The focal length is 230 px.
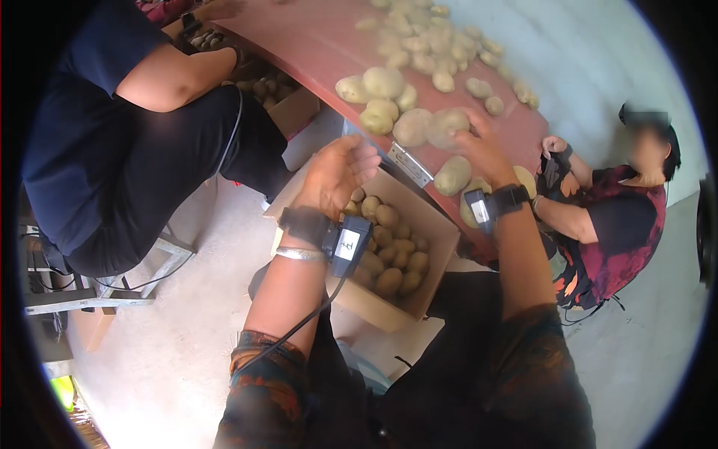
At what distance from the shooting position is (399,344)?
0.732m

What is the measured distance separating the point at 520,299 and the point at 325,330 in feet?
0.948

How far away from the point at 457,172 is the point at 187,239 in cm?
85.4

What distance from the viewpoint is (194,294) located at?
1.964 feet

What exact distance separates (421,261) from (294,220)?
48.6 centimetres

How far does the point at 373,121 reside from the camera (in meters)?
0.362

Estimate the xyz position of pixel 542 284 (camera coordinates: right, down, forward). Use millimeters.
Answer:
(229, 68, 227)

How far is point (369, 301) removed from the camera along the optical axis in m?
0.512

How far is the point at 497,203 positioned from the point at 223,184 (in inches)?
33.35

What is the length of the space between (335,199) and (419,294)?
393 millimetres

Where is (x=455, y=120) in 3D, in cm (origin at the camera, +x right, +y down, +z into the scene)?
(12.5, -15.5, 27.5)

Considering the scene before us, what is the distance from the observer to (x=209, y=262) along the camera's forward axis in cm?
64.9

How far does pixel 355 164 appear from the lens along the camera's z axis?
0.325m

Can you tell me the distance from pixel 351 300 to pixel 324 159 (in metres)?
0.369

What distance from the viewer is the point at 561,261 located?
433mm

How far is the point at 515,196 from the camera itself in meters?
0.258

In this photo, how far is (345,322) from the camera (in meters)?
0.713

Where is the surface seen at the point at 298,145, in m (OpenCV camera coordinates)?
(-0.266, -0.343, 0.841)
